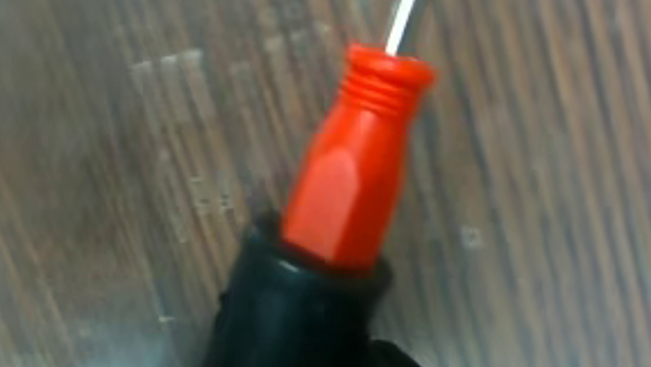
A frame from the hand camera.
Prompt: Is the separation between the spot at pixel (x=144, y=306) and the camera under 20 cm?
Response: Yes

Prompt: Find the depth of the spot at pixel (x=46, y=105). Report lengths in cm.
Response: 9.3

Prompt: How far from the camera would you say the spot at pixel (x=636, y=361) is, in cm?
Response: 11.0

